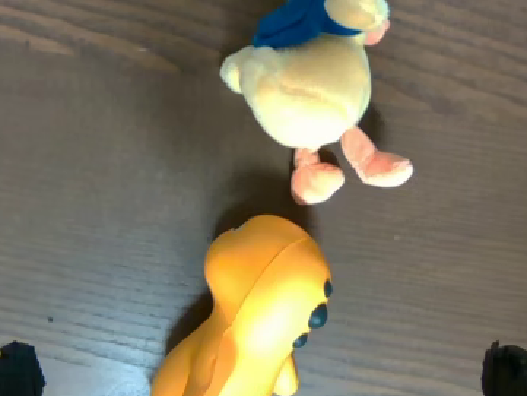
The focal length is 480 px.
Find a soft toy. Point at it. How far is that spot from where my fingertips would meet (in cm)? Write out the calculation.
Where the fingertips would meet: pixel (252, 370), depth ≈ 9.5 cm
Soft toy: pixel (301, 70), depth ≈ 23.1 cm
Ahead = object depth - fingertip depth = 23.1 - 9.5 = 13.6 cm
Right of the fingertips ≈ 2.2 cm
Down from the fingertips ≈ -9.8 cm
Straight-line distance = sqrt(ahead^2 + right^2 + down^2) = sqrt(13.6^2 + 2.2^2 + (-9.8)^2) = 16.9 cm
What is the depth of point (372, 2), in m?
0.219
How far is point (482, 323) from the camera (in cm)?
30.7
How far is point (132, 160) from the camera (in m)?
0.281
